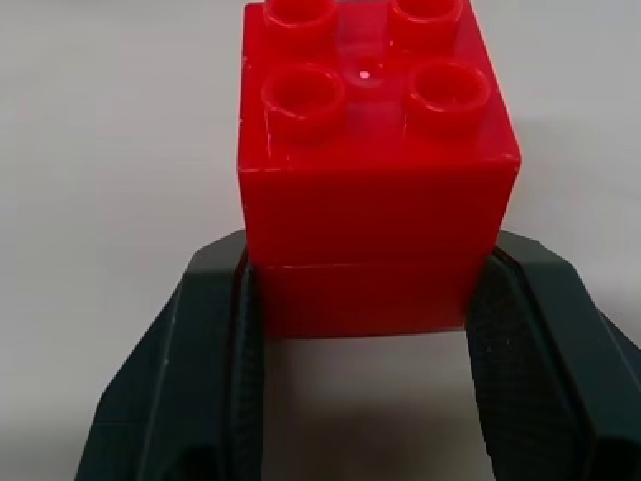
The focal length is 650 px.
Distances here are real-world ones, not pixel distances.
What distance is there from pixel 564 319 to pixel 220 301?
0.120ft

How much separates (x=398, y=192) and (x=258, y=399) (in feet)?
0.100

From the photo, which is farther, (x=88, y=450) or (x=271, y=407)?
(x=271, y=407)

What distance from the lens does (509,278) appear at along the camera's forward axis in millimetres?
76

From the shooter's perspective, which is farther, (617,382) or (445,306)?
(445,306)

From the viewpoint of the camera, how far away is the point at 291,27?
7.9 cm

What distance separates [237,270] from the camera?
0.079m

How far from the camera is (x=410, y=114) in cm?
7.2

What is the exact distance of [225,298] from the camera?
2.88 inches

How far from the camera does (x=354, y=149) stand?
7.2 cm

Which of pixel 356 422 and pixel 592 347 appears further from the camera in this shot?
pixel 356 422

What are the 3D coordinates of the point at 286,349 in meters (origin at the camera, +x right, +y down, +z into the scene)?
(-0.005, 0.016, 0.097)

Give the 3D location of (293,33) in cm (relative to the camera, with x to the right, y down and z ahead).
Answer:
(-0.3, -2.6, 7.9)

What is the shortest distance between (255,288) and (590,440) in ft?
0.133

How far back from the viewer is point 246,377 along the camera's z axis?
0.071 m

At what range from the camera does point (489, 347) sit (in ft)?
0.268

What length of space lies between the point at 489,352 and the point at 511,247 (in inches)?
0.52
